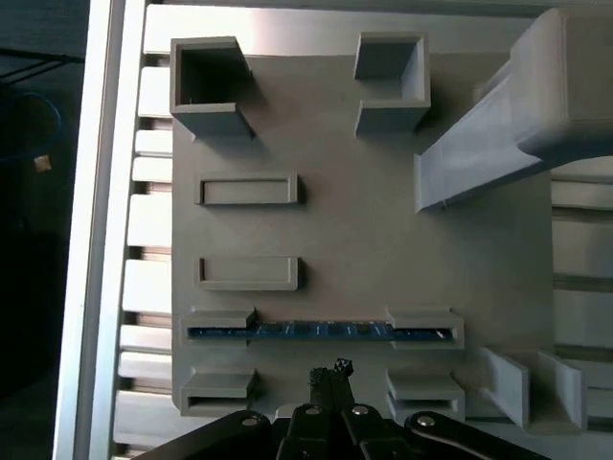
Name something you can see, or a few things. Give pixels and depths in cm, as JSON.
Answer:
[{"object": "grey slotted holder", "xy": [364, 220], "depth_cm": 21.4}]

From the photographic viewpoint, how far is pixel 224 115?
18.6 centimetres

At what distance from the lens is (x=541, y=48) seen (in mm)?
79

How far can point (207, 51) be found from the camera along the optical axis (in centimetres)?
18.7

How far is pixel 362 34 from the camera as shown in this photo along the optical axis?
0.591ft

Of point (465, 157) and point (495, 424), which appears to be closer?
point (465, 157)

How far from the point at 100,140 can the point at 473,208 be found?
8.91 inches

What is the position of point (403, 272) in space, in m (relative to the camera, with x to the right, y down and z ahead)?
(0.055, 0.021, 0.213)

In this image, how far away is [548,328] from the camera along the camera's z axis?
0.689 feet

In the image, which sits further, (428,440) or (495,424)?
(495,424)

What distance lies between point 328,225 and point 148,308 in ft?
0.387

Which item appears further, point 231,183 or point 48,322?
point 48,322

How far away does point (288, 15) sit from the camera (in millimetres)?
227

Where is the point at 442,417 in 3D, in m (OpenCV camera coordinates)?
(0.039, 0.052, 0.107)

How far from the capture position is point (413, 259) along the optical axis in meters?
0.213

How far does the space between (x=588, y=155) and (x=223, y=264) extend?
0.168 metres

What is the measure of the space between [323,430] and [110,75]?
238 mm

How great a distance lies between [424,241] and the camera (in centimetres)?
21.3
